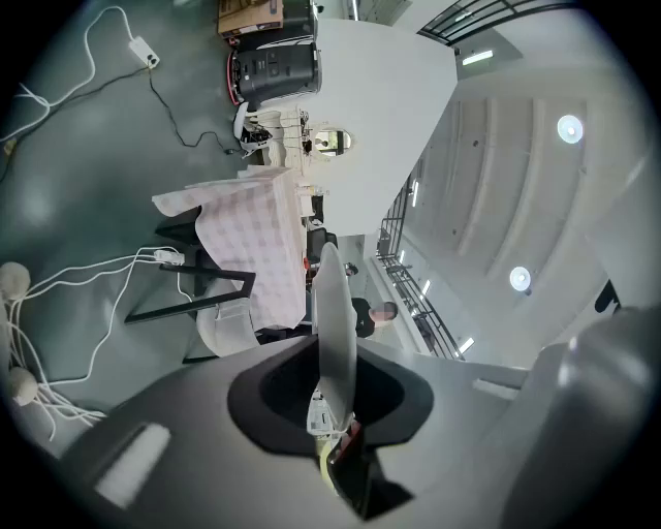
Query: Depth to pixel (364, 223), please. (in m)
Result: Around 2.944 m.
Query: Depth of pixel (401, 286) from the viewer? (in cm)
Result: Around 471.3 cm.
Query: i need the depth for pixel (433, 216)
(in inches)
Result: Around 224.0 in.
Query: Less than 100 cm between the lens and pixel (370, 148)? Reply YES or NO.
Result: NO.
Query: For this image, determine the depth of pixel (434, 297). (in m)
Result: Around 5.850 m.
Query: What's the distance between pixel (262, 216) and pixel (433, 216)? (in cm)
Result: Around 710.5 cm.
